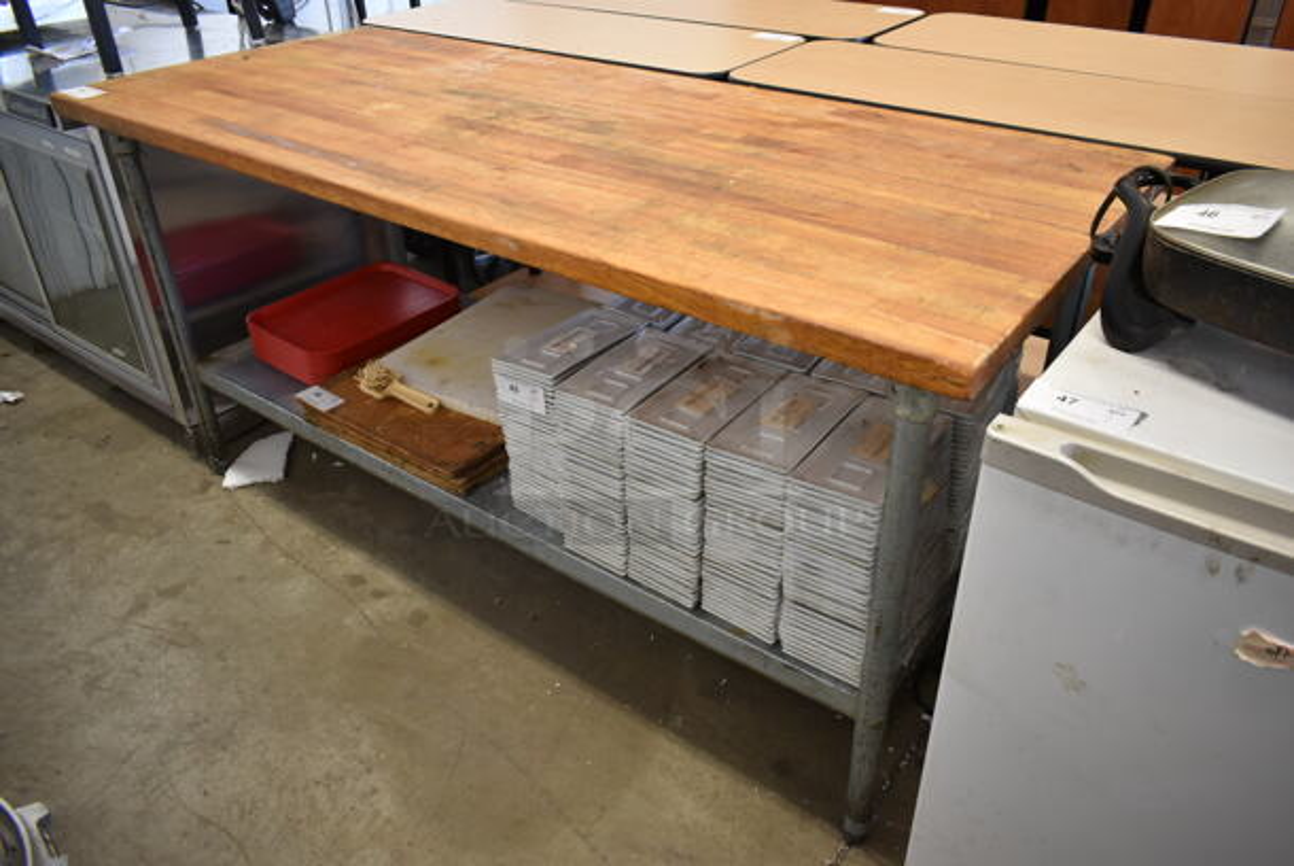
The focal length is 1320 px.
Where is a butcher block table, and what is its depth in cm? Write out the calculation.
Pixel: (650, 232)
Endpoints: (64, 96), (1023, 334)
Span in pixels = sqrt((1023 - 64)**2 + (334 - 96)**2) = 988 px
Actual span ~ 162.2 cm
Depth = focal length * actual span / span in pixels = 1320 * 162.2 / 988 = 216.7 cm
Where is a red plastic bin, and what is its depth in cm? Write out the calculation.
Pixel: (348, 319)
Endpoints: (253, 349), (457, 289)
Span in pixels = sqrt((457 - 253)**2 + (349 - 289)**2) = 213 px
Actual span ~ 51.4 cm
Depth = focal length * actual span / span in pixels = 1320 * 51.4 / 213 = 318.5 cm
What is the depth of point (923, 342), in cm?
174.0
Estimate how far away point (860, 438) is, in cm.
220.5
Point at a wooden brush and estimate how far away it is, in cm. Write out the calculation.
Pixel: (393, 387)
Endpoints: (359, 370), (438, 408)
Span in pixels = sqrt((438 - 359)**2 + (408 - 370)**2) = 88 px
Actual span ~ 19.1 cm
Depth = focal length * actual span / span in pixels = 1320 * 19.1 / 88 = 286.5 cm
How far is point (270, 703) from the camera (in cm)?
261.2
